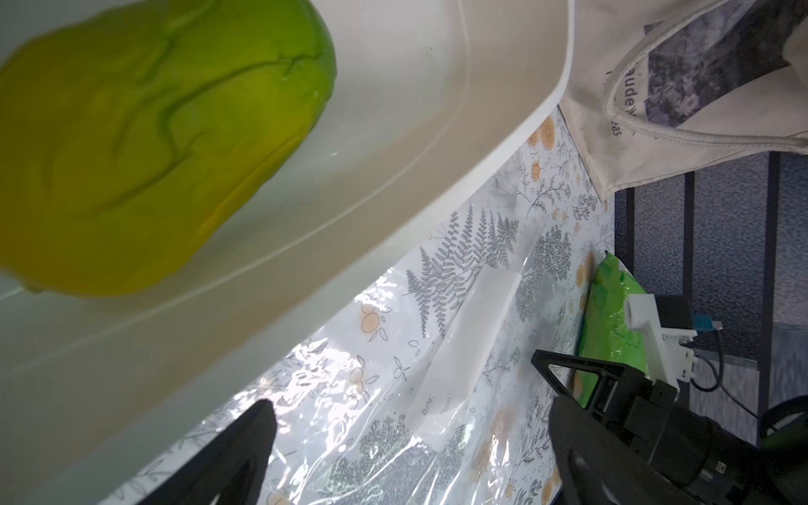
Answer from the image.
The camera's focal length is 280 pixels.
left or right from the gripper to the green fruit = left
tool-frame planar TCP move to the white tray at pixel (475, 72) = right 5cm and up 10cm
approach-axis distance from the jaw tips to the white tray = 17cm
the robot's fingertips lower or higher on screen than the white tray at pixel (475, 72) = lower
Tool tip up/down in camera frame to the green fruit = up
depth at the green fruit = 7cm
